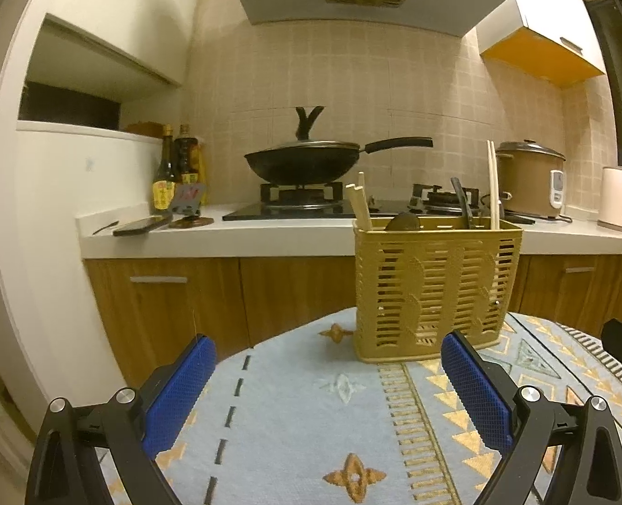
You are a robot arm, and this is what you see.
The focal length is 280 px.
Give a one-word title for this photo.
Kitchen

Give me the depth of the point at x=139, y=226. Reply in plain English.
The camera sees the point at x=139, y=226 at a depth of 485 millimetres.

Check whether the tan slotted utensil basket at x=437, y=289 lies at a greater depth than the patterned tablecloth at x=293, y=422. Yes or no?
yes

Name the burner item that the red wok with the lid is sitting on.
The wok is black, on a gas stove burner.

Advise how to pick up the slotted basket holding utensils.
Grip it firmly and keep it upright.

